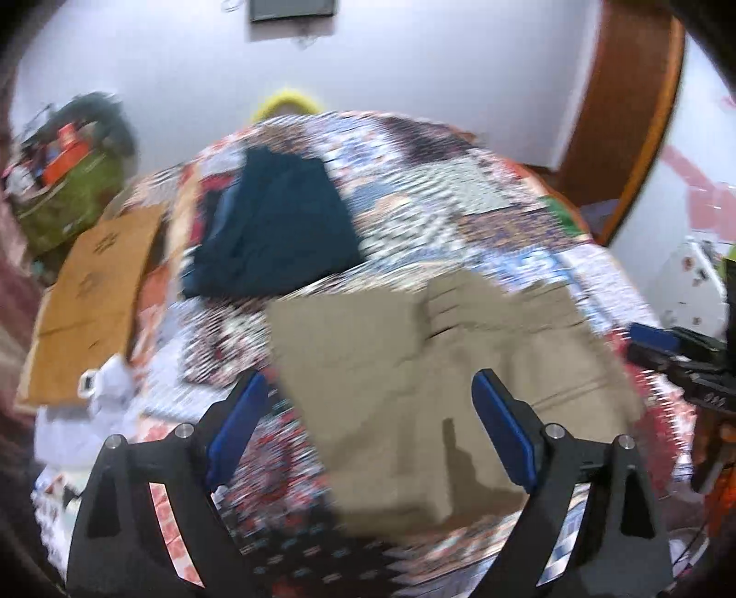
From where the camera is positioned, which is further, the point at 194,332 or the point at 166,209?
the point at 166,209

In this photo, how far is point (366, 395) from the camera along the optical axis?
0.177m

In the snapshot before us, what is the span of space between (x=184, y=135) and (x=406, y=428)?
162.1cm

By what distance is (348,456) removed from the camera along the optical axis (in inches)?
5.90

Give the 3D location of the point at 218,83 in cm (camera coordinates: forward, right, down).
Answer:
(92.9, -73.1, -103.4)

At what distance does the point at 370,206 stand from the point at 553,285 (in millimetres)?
318

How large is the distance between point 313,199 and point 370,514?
18.06 inches

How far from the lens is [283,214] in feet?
1.403

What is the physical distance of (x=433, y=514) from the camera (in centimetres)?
12.8

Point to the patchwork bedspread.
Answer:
(460,207)

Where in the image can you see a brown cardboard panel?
(92, 295)

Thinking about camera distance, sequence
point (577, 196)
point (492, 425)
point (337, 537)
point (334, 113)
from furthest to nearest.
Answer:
point (577, 196)
point (334, 113)
point (337, 537)
point (492, 425)

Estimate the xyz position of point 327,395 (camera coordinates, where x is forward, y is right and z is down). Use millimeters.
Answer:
(178, -28, 66)

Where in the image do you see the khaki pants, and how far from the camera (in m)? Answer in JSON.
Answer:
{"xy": [414, 368], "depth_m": 0.189}

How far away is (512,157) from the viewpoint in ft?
6.003

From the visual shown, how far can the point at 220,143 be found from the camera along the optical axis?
0.587 m

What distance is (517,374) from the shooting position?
0.572 ft

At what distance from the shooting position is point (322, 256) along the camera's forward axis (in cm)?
38.2

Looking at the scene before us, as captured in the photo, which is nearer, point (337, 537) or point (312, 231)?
point (337, 537)

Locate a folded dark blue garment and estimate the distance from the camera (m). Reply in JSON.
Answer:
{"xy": [276, 230], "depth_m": 0.405}

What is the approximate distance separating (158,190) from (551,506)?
99.7cm
